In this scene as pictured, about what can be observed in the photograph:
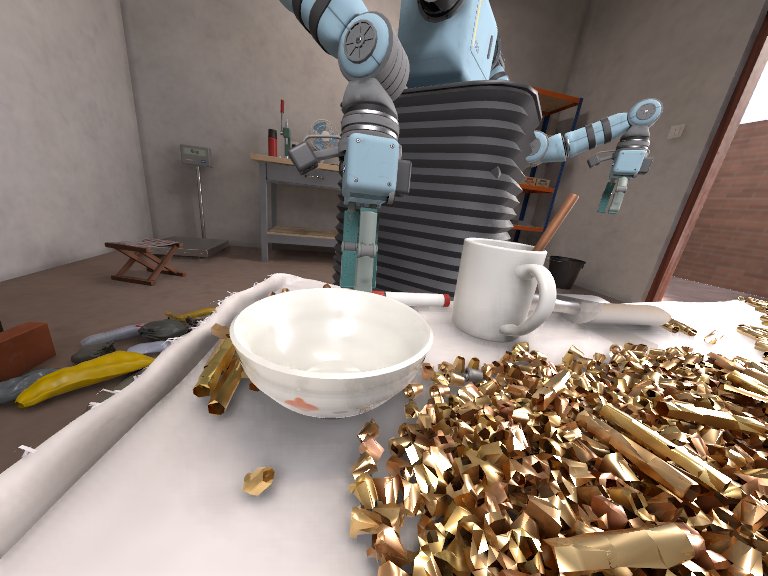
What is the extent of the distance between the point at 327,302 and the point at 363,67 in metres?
0.232

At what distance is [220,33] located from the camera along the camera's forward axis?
2185 millimetres

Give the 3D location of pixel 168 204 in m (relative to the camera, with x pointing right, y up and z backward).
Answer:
(-1.961, 0.760, -2.476)

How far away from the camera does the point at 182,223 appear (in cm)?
254.6

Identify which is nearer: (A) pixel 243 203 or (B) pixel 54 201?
(B) pixel 54 201

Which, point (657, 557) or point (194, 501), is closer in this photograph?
point (657, 557)

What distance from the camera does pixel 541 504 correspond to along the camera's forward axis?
0.338 ft

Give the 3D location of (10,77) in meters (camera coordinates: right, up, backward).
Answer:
(-1.836, 1.035, -1.337)

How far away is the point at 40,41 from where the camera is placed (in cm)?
147.0

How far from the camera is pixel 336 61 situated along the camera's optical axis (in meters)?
2.403

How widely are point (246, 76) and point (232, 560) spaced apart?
10.208ft

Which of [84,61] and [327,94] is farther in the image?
[327,94]

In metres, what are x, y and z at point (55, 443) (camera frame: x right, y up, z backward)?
(-0.132, -0.062, -0.109)

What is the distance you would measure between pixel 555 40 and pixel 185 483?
4077 mm

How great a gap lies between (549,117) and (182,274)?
3.700 meters

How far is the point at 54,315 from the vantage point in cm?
108.8

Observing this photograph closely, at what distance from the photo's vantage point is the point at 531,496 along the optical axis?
0.107 meters

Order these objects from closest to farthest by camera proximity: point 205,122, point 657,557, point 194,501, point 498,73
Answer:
1. point 657,557
2. point 194,501
3. point 498,73
4. point 205,122

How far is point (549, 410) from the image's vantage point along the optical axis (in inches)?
6.90

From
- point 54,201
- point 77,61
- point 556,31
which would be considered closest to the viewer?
point 54,201

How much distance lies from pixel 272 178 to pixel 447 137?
6.047 ft

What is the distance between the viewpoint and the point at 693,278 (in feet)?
12.483

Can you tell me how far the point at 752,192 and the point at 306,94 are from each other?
5285 mm
